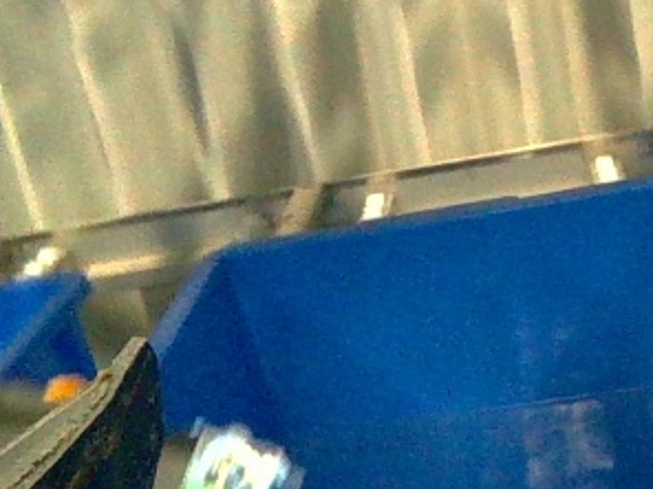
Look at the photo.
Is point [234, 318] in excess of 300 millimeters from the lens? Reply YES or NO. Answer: YES.
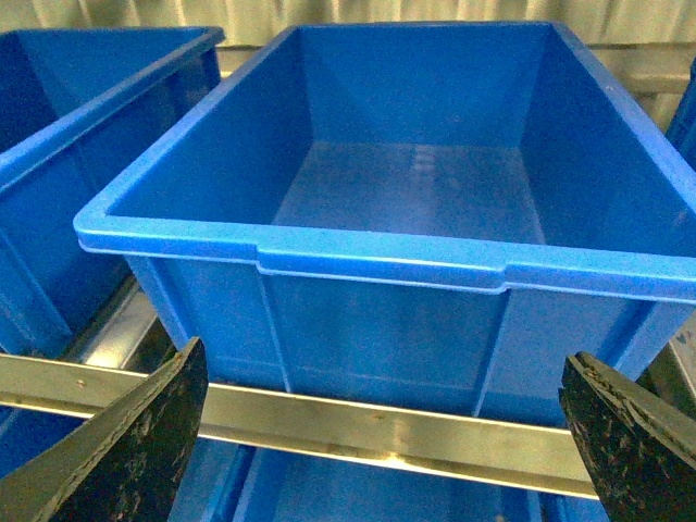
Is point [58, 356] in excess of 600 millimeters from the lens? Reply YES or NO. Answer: NO.
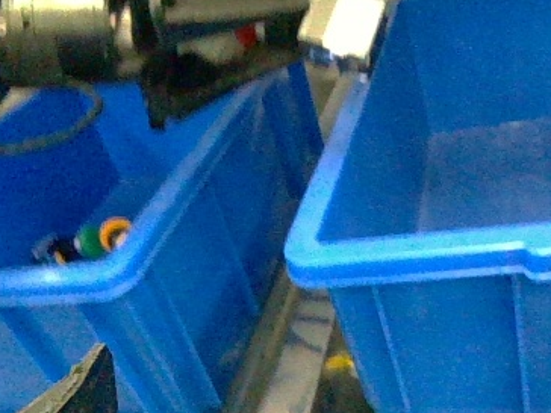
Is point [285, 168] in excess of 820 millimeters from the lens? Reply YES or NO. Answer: NO.
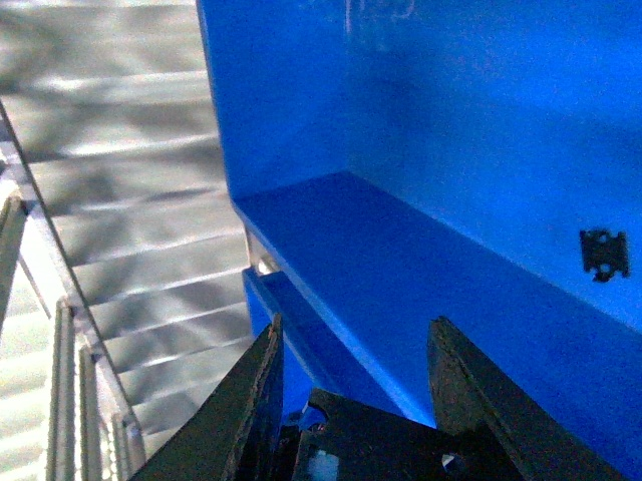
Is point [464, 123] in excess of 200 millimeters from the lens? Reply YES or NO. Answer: YES.
